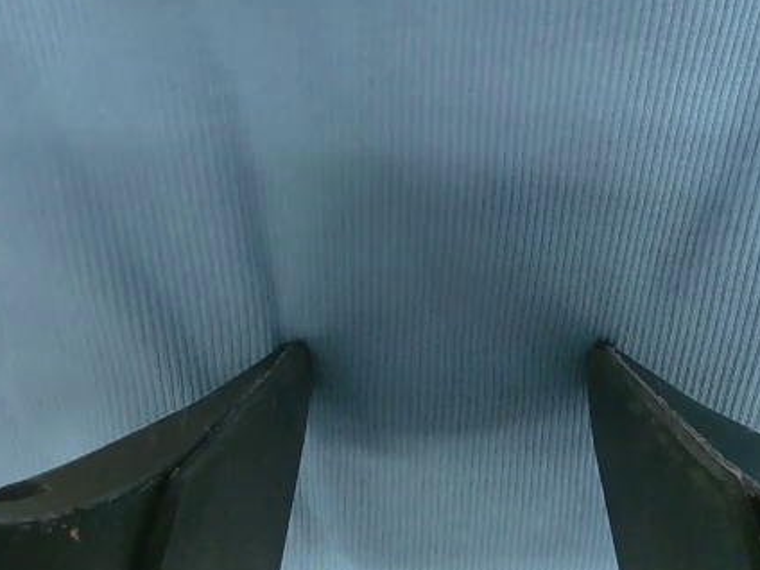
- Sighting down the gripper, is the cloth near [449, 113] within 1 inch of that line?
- No
